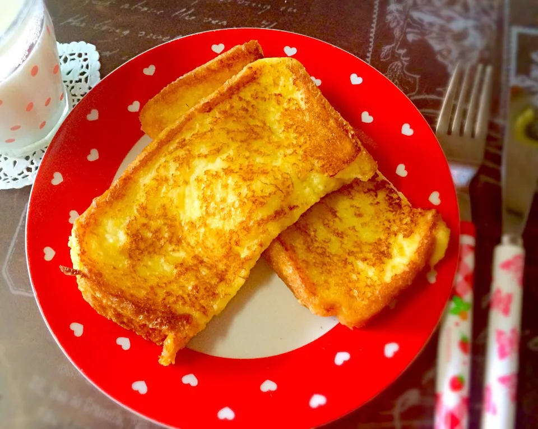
> Longest visible extent of the fork tine at column 485, row 105?
Best guess, 4 centimetres.
> the depth at the pink floral handle at column 503, row 337?
Depth: 33 centimetres.
> For a 1.5 centimetres opening, is the metal fork at column 465, row 129 narrow enough? Return a boolean.
false
